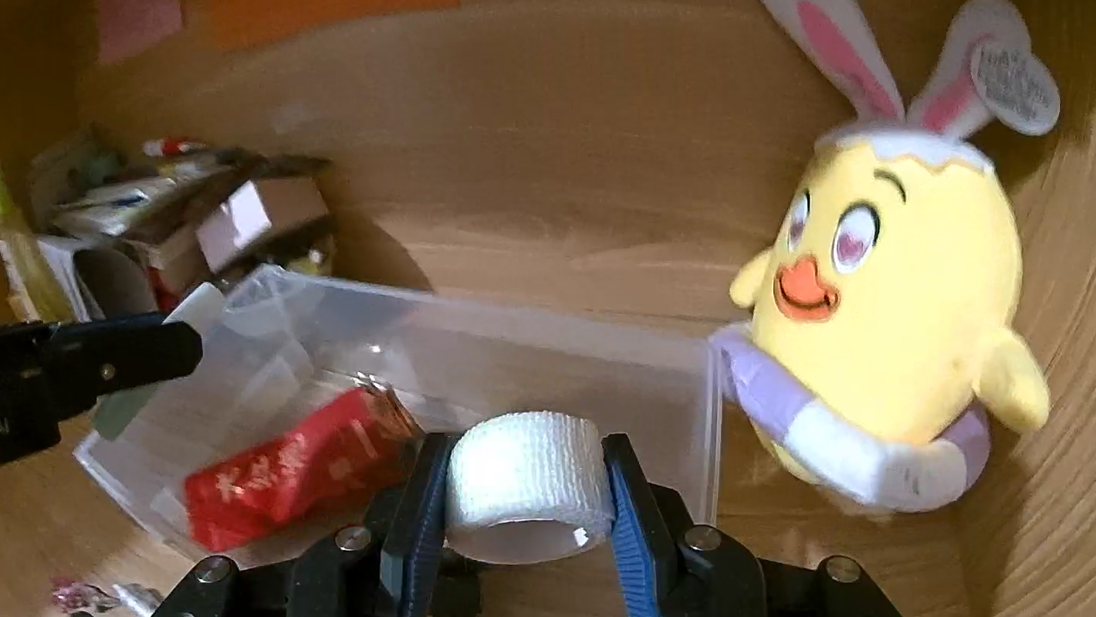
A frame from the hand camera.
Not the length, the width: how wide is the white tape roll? around 4cm
